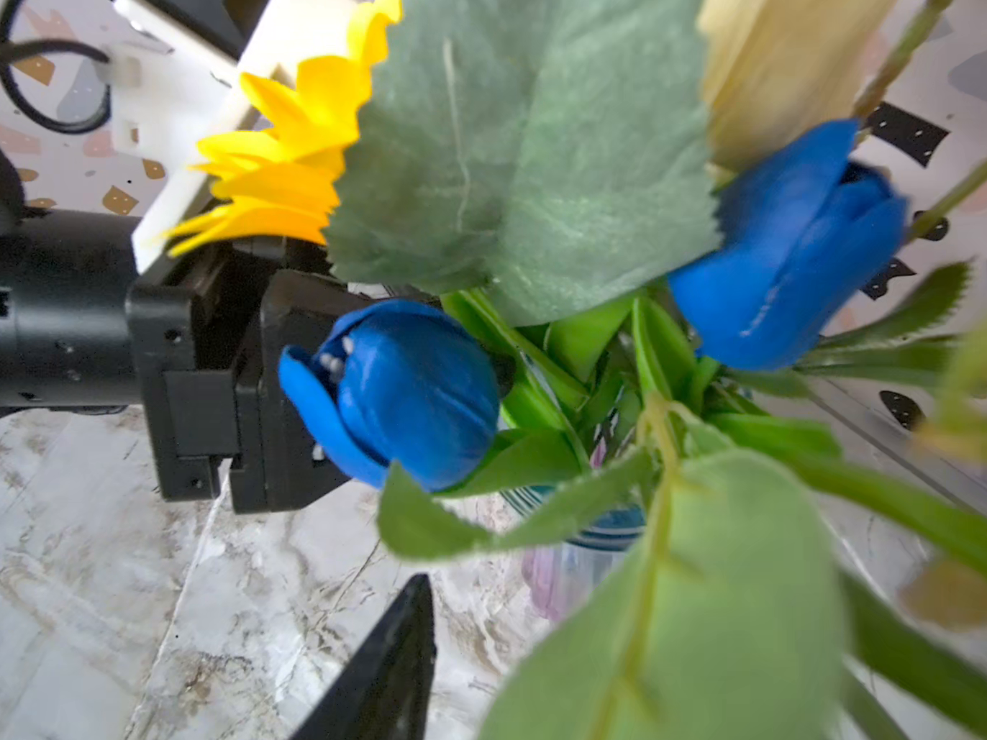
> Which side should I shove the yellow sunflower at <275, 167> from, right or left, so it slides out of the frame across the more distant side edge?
Left
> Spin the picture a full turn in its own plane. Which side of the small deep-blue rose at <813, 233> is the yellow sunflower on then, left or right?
Left
